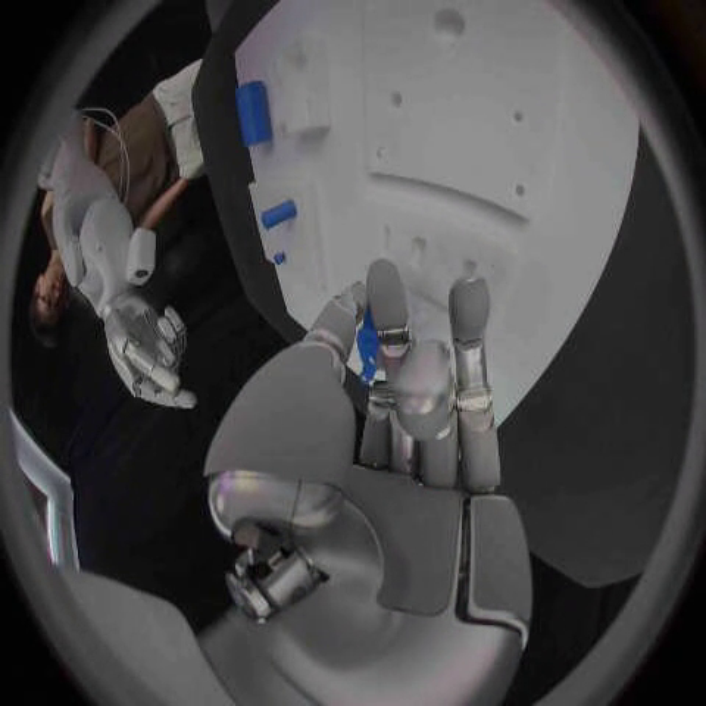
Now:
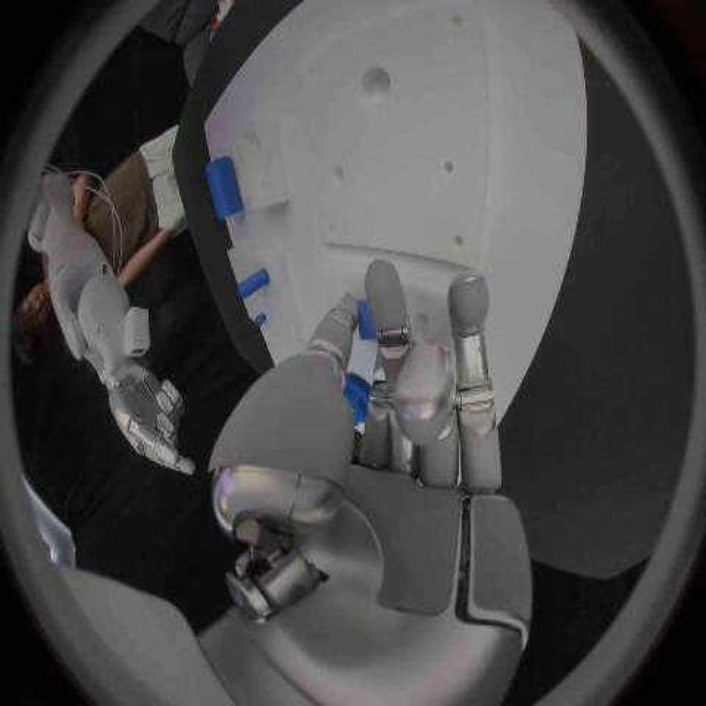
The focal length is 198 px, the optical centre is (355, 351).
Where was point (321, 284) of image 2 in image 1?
[356, 220]
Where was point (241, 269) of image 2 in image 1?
[263, 202]
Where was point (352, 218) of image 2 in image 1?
[405, 148]
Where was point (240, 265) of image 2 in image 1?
[261, 198]
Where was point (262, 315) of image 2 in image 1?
[281, 254]
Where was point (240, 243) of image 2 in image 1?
[264, 174]
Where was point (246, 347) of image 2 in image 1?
[258, 293]
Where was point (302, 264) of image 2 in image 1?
[336, 196]
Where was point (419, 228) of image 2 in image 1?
[480, 169]
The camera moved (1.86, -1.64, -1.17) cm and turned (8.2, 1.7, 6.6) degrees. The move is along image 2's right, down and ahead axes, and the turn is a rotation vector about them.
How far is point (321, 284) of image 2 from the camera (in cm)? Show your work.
Match in image 1: (356, 220)
Lens distortion: too large to triangulate
Depth by eye ~ 17.9 cm
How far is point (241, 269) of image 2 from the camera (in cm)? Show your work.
Match in image 1: (263, 202)
Lens distortion: too large to triangulate
Depth by eye ~ 24.9 cm
